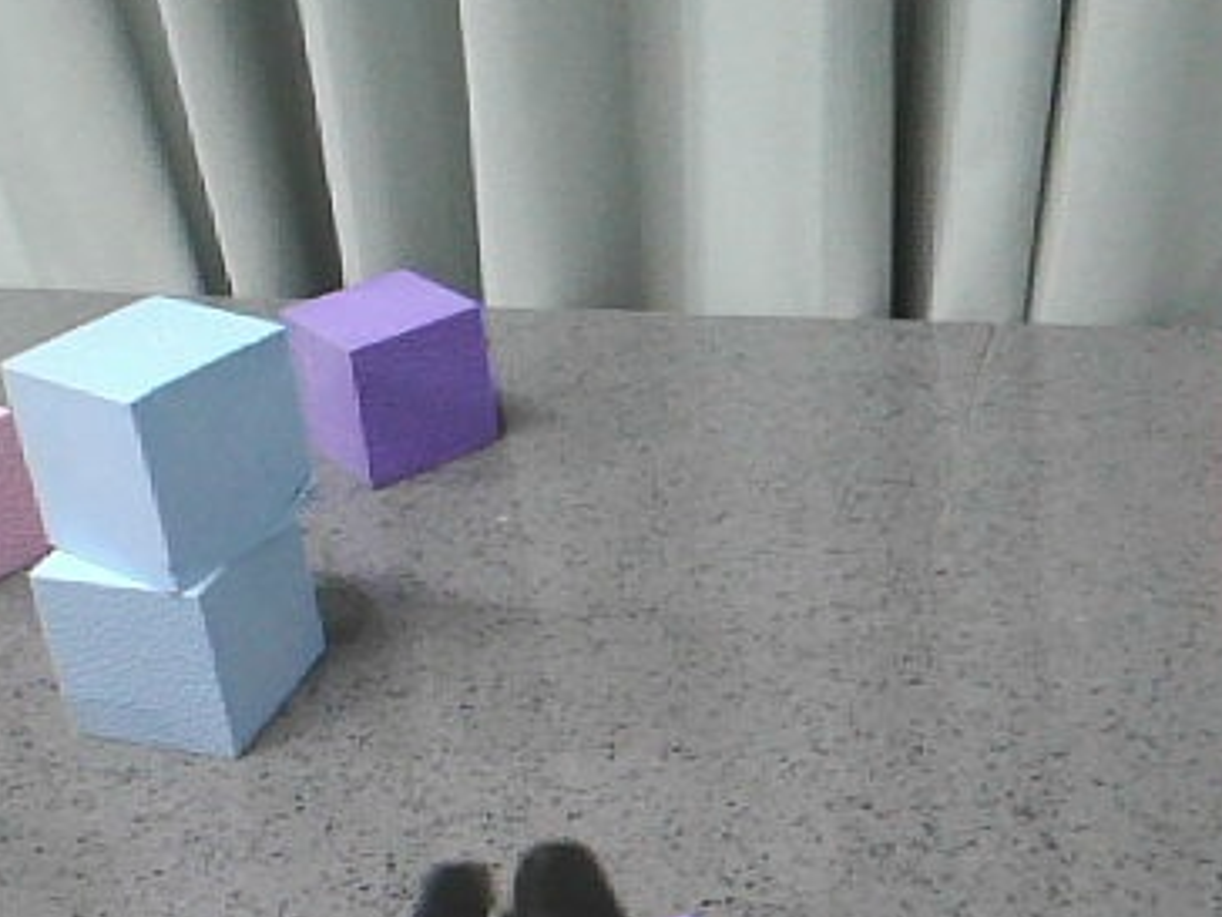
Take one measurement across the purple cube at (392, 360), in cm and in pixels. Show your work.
Actual size ≈ 7.9 cm
Edge pixels: (375, 280), (417, 470)
Size in pixels = √((417 − 375)² + (470 − 280)²) = 195 px
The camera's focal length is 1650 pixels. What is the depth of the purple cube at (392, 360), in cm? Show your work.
Depth = focal length × actual size / size in pixels = 1650 × 7.9 / 195 = 66.8 cm
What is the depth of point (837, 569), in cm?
56.0
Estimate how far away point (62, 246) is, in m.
0.882
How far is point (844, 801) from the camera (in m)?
0.456
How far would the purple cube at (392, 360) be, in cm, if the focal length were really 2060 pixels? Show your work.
Depth = focal length × actual size / size in pixels = 2060 × 7.9 / 195 = 83.5 cm
